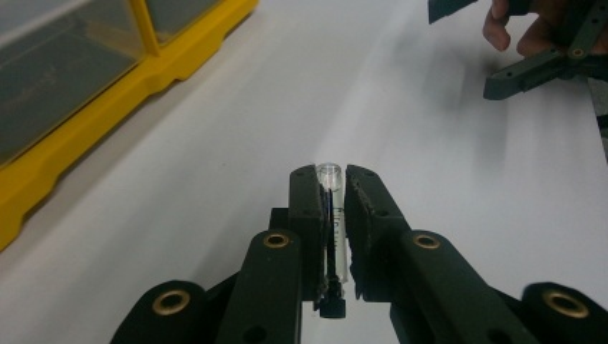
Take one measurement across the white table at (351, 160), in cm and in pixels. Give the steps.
True size ~ 38.7 cm
Endpoints: (65, 180), (600, 143)
Size in pixels = sqrt((600 - 65)**2 + (180 - 143)**2) = 536 px
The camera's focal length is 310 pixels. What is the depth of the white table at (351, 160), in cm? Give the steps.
Depth = focal length * true size / size in pixels = 310 * 38.7 / 536 = 22.4 cm
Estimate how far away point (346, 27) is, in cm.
30.3
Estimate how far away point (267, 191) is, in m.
0.192
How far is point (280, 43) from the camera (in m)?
0.278
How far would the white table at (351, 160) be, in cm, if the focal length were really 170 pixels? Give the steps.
Depth = focal length * true size / size in pixels = 170 * 38.7 / 536 = 12.3 cm
